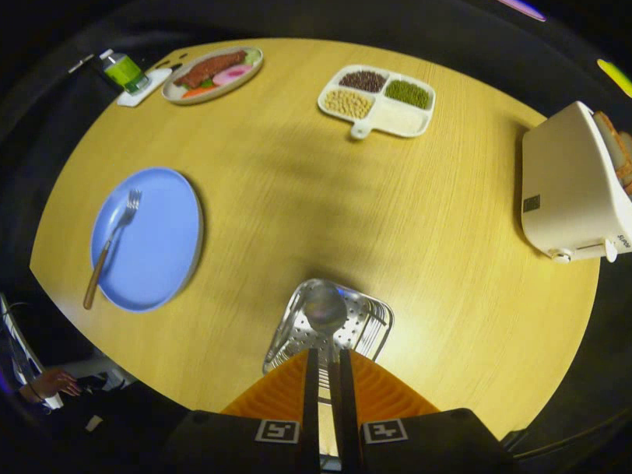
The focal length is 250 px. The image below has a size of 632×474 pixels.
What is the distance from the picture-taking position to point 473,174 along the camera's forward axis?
272mm

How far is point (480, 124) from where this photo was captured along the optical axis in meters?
0.291

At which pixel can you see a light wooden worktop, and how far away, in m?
(294, 200), 0.284 m

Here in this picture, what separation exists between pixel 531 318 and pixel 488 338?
0.247 ft

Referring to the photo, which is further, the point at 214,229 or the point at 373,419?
the point at 214,229

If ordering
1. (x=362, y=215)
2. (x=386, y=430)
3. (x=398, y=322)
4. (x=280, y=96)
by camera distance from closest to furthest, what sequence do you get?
(x=386, y=430) → (x=398, y=322) → (x=362, y=215) → (x=280, y=96)

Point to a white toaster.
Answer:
(570,187)

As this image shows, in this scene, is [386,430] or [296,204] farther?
[296,204]

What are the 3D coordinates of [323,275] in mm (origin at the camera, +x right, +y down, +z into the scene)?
(7, 46, 260)

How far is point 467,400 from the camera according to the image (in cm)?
20.5

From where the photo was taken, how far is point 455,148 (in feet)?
0.928

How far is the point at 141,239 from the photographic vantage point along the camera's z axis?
28.8cm

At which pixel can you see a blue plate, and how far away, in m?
[159,238], 0.285 m

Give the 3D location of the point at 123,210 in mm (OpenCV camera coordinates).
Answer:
(-281, -51, 292)

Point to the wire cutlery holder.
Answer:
[366,324]

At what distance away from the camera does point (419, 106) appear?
28.9cm

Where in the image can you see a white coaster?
(143, 91)

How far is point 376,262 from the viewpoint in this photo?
25.8 cm

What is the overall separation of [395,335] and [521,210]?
24.9cm

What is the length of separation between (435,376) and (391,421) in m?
0.220

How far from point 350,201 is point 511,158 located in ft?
0.857

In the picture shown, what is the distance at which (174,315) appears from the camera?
0.272 meters
